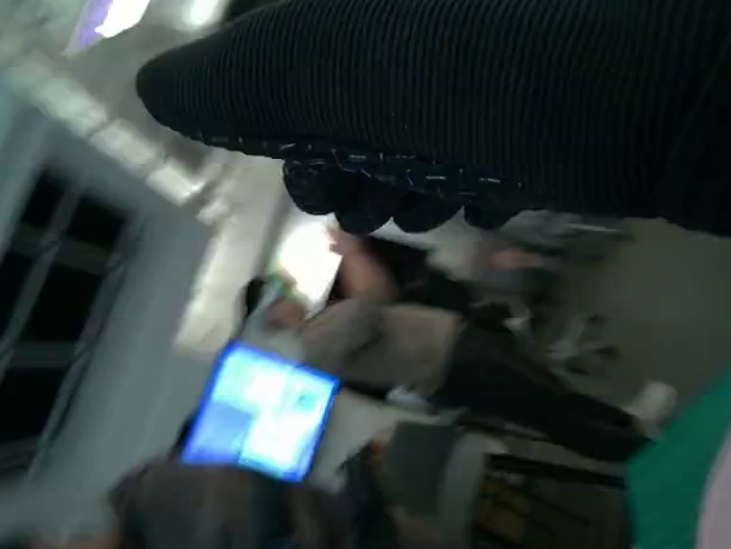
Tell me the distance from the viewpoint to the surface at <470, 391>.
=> I'd say 134.9 centimetres.
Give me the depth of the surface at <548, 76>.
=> I'd estimate 5.9 centimetres.
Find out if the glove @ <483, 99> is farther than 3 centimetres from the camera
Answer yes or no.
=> yes
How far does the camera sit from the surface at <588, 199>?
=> Estimated at 6.4 centimetres.
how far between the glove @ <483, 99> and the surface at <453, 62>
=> Around 0.6 centimetres.
